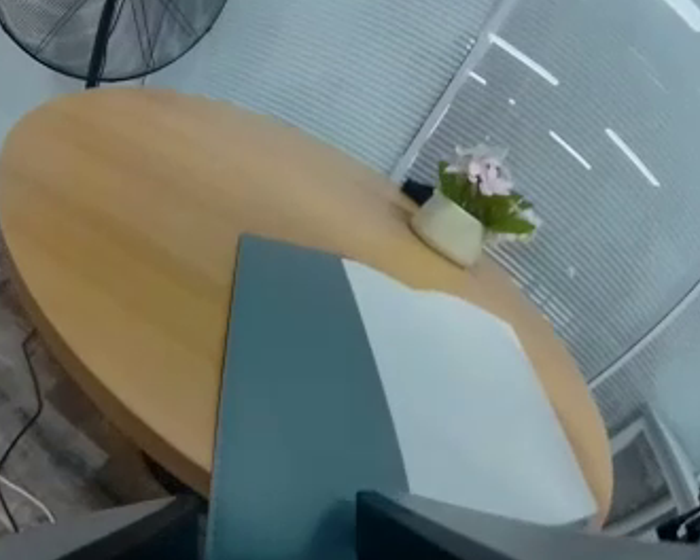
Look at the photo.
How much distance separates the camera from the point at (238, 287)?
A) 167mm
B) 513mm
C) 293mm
A)

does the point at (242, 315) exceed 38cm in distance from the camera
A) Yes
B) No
B)

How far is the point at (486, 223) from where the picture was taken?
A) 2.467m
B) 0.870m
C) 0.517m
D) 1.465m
C)

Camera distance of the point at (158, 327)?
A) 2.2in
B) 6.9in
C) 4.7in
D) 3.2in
C)

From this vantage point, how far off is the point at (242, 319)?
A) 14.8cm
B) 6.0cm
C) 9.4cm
A)

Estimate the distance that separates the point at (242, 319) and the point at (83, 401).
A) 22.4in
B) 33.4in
B)

